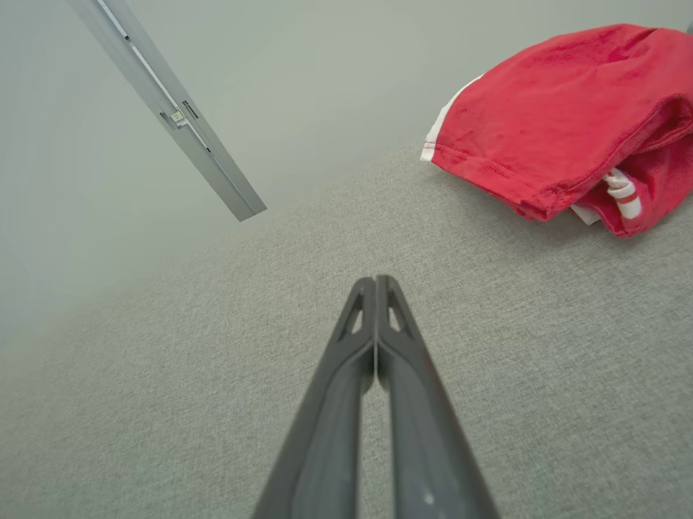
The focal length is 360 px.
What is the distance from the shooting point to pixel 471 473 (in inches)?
2.13

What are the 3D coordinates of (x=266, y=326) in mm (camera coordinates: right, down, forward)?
(-60, 50, 270)

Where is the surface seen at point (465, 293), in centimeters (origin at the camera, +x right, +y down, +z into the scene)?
(7.3, 2.1, 21.4)

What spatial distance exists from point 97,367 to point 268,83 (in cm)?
53.6

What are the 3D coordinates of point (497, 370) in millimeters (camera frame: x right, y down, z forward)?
(76, 56, 175)

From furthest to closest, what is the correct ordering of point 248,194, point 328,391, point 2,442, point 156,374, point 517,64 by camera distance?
point 248,194, point 2,442, point 156,374, point 517,64, point 328,391

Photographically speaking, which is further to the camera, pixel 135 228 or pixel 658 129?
pixel 135 228

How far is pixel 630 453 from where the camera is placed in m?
0.13

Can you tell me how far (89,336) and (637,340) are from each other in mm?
498

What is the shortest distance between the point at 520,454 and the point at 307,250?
0.744 ft

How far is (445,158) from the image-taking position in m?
0.29

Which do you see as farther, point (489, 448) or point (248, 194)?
point (248, 194)

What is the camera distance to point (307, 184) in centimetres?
77.4

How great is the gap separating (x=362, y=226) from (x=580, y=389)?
0.20 m

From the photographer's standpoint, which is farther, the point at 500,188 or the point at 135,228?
the point at 135,228

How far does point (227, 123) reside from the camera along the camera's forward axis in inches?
27.20

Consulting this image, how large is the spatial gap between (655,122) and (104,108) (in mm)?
809

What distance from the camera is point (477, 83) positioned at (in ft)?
0.91

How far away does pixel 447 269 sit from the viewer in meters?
0.23

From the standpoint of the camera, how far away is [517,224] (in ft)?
0.78

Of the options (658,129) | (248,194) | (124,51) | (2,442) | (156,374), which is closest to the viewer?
(658,129)

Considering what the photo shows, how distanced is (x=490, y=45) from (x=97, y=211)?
867 mm

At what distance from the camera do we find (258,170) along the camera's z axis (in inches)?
29.58
